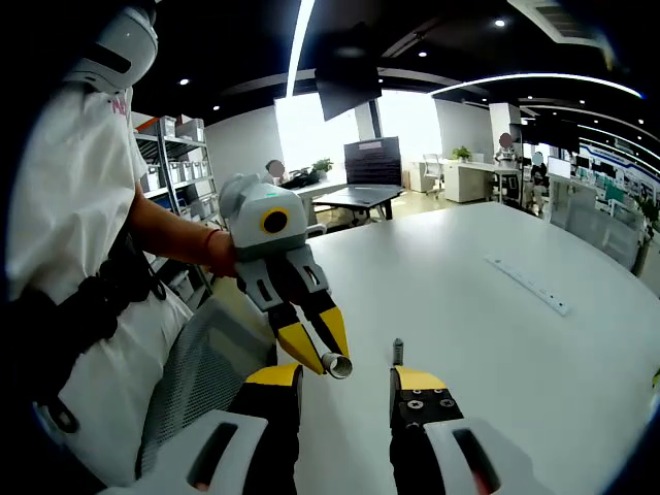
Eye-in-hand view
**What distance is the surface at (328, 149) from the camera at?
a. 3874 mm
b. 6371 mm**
a

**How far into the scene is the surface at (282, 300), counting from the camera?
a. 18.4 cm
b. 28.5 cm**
a

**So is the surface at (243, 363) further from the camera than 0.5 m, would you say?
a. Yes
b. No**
b

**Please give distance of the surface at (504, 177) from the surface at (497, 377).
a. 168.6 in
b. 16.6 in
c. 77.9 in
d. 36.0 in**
a

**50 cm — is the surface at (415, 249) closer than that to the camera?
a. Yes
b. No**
b

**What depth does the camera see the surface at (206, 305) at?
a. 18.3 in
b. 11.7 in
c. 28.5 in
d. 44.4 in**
b

